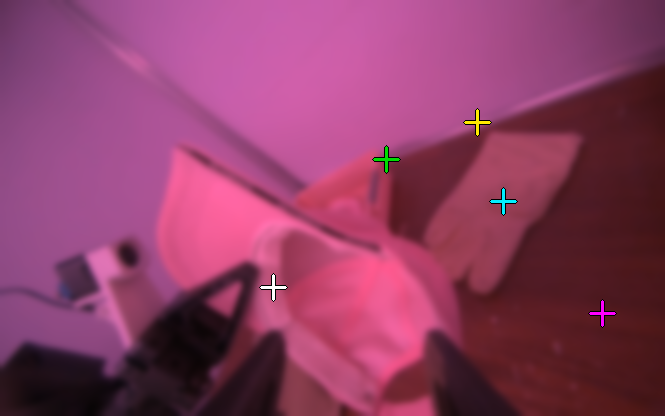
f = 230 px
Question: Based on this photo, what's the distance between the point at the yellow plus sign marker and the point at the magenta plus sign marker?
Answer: Approximately 0.344 m.

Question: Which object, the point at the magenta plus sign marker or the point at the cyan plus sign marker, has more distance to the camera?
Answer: The point at the cyan plus sign marker.

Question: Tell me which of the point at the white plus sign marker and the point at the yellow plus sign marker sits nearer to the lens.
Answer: The point at the white plus sign marker.

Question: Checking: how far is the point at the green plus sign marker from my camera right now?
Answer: Approximately 0.614 m.

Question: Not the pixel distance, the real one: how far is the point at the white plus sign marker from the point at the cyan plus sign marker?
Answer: Approximately 0.322 m.

